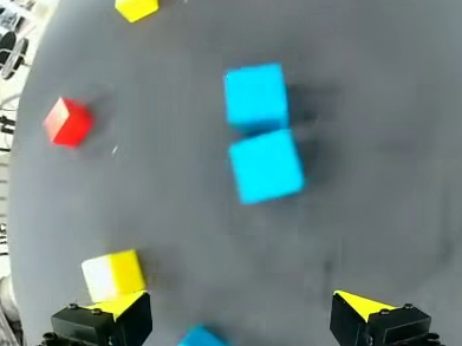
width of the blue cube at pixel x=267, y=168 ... 3.3 centimetres
